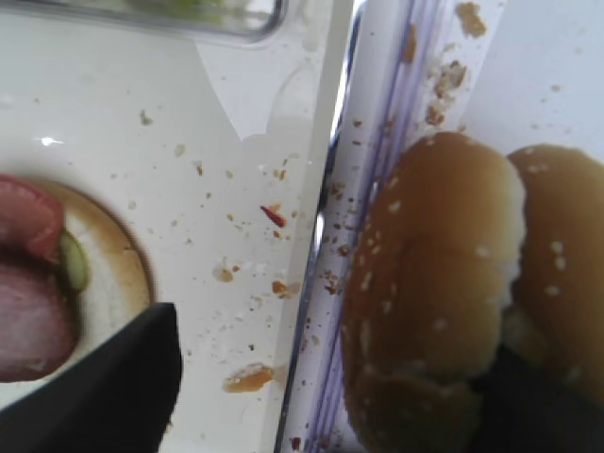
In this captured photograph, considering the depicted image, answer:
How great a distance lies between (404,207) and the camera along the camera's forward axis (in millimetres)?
108

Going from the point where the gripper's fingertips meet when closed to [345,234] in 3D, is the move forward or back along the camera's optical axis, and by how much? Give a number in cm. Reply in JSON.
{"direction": "forward", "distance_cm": 5.5}

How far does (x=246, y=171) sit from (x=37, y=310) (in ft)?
0.298

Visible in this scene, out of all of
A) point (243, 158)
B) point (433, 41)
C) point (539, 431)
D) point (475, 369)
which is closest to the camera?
point (539, 431)

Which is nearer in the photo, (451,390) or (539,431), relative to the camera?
(539,431)

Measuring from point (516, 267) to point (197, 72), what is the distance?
4.69 inches

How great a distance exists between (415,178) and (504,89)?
6.2 cm

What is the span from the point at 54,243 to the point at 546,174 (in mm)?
161

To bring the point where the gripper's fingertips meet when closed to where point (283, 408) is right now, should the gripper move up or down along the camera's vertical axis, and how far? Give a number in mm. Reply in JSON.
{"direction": "down", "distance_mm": 54}

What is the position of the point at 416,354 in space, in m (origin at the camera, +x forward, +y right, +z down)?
(0.090, 0.022, 0.028)

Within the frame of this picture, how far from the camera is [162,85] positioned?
16.3cm

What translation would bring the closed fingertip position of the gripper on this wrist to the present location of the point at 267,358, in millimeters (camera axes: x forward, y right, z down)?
(78, -16, 29)

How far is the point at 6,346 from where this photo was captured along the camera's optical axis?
0.174 m

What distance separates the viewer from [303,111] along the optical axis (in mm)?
159

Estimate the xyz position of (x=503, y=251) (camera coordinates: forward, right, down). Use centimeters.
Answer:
(9.3, 4.0, 0.8)

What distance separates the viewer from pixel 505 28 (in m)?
0.143

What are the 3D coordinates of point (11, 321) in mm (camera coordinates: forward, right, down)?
(170, -107, 40)

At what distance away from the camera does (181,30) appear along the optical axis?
0.156m

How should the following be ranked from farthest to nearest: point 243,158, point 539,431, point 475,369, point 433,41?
point 243,158 → point 433,41 → point 475,369 → point 539,431

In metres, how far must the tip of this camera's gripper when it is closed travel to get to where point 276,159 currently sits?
0.071

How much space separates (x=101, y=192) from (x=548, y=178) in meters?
0.154

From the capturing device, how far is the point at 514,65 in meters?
0.146

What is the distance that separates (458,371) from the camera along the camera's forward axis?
89mm

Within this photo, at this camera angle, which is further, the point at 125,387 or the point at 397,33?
the point at 397,33

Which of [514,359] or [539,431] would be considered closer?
[539,431]

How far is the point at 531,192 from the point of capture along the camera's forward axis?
10.4 cm

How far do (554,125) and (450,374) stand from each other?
10.0cm
